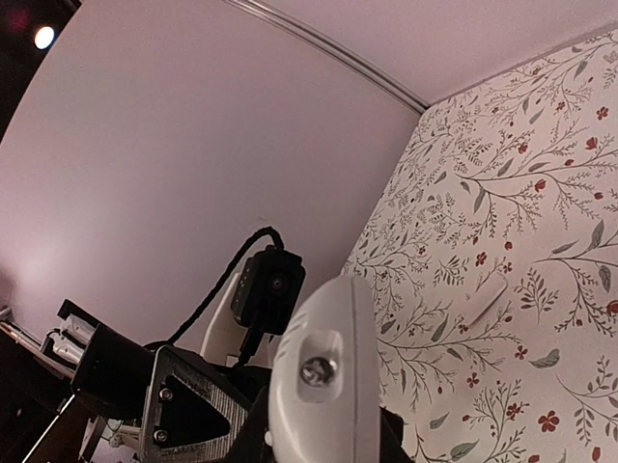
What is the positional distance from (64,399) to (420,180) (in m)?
1.11

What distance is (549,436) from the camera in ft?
0.52

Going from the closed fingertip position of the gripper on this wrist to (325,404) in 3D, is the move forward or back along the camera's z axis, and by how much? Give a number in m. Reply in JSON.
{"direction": "back", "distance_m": 0.046}

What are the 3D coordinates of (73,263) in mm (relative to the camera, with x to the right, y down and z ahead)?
(-571, 81, 652)

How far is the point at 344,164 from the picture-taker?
29.70 inches

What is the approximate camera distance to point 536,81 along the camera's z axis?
1.163 ft

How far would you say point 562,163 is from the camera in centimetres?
26.7

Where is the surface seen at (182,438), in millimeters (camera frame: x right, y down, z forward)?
(-61, 99, 128)

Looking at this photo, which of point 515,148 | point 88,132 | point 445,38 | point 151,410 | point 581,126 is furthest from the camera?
point 88,132

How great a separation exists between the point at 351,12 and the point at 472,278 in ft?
1.82

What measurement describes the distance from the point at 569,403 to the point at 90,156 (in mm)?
894

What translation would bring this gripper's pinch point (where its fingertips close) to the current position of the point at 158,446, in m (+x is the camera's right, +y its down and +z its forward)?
(-0.072, 0.049, 0.027)

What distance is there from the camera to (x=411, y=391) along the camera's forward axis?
1.055 ft

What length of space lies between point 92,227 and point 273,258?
2.185ft

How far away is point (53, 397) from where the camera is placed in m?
0.67

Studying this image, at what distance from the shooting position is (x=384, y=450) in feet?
0.20

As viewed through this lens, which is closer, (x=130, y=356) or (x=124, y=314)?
(x=130, y=356)

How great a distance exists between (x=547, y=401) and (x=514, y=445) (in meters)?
0.04

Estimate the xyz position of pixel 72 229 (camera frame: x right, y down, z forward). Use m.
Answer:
(-0.566, -0.003, 0.646)

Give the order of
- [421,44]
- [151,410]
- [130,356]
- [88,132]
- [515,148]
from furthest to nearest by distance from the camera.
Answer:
[88,132], [421,44], [515,148], [130,356], [151,410]

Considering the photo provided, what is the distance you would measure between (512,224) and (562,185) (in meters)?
0.07

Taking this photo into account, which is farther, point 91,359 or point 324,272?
point 324,272

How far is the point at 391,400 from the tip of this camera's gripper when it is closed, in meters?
0.30

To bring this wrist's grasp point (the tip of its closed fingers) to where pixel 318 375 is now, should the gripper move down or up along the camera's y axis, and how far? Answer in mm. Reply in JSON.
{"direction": "up", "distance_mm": 29}

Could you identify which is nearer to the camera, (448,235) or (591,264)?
(591,264)

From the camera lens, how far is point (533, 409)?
183 millimetres

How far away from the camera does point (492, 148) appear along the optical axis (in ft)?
1.31
